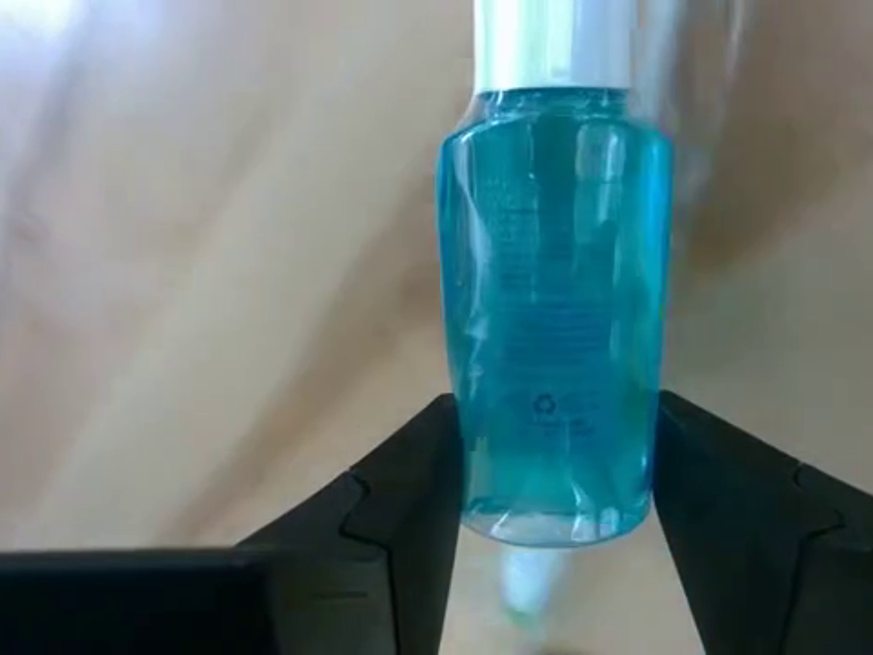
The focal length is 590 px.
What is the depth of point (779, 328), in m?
0.111
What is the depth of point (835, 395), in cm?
11.2
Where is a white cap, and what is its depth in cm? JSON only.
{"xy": [550, 42], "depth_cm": 7.6}
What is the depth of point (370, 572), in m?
0.055
